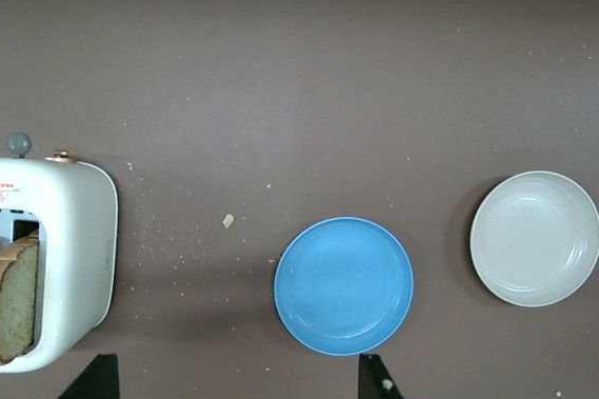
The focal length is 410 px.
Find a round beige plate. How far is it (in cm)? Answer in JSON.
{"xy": [535, 239], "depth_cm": 59.9}
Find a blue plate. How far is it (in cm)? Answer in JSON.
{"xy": [343, 284], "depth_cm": 59.0}
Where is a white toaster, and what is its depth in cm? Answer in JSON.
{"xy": [74, 257], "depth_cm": 42.7}
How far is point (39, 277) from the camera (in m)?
0.41
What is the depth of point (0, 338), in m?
0.35
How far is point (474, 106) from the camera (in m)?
0.59
